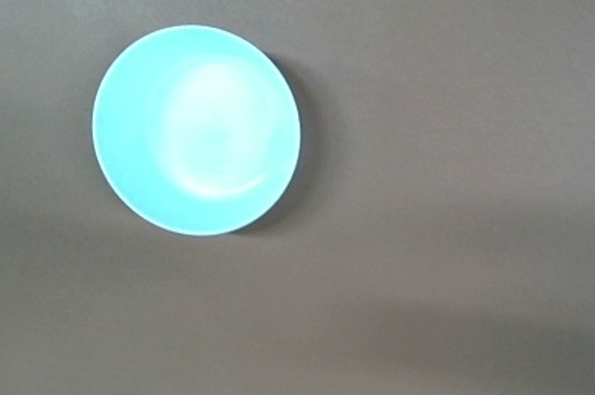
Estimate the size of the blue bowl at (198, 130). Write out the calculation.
Actual size ~ 12.1 cm
Edges: (196, 25), (196, 235)
Size in pixels = 235 - 25 = 210 px
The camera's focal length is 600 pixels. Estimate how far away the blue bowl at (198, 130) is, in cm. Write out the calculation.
Distance = focal length * actual size / size in pixels = 600 * 12.1 / 210 = 34.6 cm
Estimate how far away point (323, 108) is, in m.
0.381
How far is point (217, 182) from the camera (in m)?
0.384
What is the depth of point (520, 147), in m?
0.382
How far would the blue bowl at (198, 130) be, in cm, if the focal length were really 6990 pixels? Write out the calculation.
Distance = focal length * actual size / size in pixels = 6990 * 12.1 / 210 = 402.8 cm
